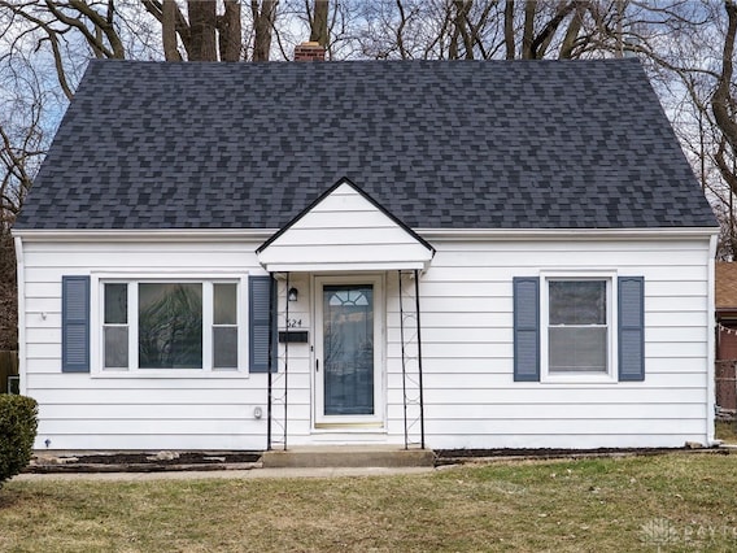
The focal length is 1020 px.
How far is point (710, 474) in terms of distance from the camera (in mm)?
10234

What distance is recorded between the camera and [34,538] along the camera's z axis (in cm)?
799

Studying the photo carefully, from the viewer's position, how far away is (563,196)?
43.4 feet

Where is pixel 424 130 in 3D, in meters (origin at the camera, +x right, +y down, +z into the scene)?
(0.80, -2.08, 14.52)

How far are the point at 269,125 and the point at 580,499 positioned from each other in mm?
7584

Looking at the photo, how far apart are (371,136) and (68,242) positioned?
440 centimetres

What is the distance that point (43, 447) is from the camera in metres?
12.9

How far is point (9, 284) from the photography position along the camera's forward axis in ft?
77.7

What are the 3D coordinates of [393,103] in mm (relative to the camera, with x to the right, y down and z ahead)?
(374, -2562, 15109)

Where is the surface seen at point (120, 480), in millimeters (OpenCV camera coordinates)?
(-2607, 2144, 10719)

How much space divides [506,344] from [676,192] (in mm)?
3010

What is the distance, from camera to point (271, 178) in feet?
44.8

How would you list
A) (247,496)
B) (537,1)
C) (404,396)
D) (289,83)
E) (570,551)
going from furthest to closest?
(537,1)
(289,83)
(404,396)
(247,496)
(570,551)

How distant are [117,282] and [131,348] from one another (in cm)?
87

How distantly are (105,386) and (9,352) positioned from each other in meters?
5.56

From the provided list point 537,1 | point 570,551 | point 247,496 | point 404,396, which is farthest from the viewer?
point 537,1

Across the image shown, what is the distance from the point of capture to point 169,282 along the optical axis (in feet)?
42.7

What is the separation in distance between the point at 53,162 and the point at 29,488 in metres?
5.34

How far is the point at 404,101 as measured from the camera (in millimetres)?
15133

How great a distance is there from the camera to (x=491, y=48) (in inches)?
1061

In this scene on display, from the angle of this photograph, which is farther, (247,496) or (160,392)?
(160,392)

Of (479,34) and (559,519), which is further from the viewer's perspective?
(479,34)

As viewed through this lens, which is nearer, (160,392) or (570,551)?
(570,551)
